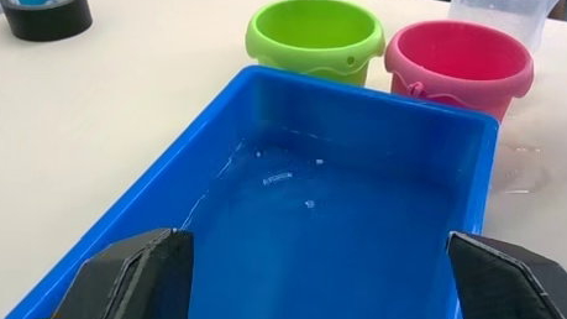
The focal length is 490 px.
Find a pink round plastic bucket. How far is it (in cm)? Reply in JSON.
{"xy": [457, 63], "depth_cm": 43.6}
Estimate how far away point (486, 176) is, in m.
0.299
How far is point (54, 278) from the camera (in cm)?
23.1
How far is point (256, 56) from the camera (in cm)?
40.9
